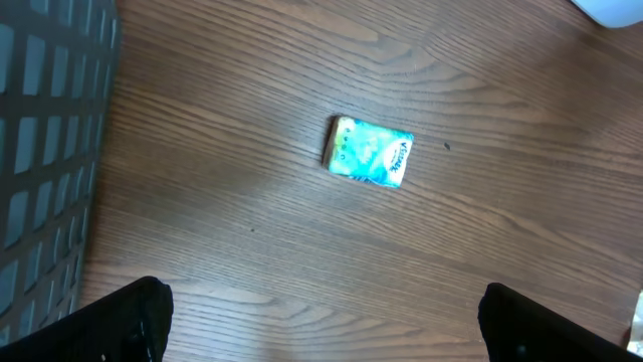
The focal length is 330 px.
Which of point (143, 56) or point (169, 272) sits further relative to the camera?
point (169, 272)

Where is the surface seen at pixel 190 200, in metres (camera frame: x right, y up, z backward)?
(-0.125, -0.017, -0.306)

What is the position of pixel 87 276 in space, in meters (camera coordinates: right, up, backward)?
(-0.221, -0.088, -0.303)

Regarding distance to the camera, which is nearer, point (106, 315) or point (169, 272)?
point (106, 315)

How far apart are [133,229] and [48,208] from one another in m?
0.119

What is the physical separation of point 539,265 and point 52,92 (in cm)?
49.1

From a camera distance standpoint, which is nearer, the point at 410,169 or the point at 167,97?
the point at 167,97

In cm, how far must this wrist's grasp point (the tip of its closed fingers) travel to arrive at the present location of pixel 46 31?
17.5

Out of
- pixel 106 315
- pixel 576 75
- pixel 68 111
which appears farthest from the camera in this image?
pixel 576 75

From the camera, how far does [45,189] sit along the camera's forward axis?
18.0 centimetres

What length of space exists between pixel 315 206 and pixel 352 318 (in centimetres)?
13.7

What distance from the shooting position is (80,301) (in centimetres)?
30.6

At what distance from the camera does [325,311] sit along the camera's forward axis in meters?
0.355

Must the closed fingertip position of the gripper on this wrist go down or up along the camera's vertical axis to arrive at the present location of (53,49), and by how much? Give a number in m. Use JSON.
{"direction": "up", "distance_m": 0.099}

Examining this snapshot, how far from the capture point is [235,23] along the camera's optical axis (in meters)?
0.285

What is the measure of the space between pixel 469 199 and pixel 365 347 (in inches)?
8.11

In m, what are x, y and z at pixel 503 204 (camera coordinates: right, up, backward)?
(0.207, -0.026, -0.372)

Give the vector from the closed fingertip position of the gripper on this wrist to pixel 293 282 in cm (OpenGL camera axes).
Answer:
(-3.0, -7.1, -24.6)

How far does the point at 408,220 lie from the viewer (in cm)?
35.3

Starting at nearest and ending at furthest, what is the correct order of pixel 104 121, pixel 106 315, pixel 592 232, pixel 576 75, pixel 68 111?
pixel 106 315 → pixel 68 111 → pixel 104 121 → pixel 576 75 → pixel 592 232

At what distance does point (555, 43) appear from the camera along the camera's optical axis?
1.136ft

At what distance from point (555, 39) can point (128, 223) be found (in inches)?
18.57

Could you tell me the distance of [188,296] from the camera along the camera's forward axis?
1.063 ft

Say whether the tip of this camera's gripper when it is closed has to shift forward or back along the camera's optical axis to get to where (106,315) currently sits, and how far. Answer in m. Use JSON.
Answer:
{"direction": "back", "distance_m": 0.024}

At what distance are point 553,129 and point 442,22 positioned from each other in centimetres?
17.9

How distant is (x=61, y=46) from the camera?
6.60 inches

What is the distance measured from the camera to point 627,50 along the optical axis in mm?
364
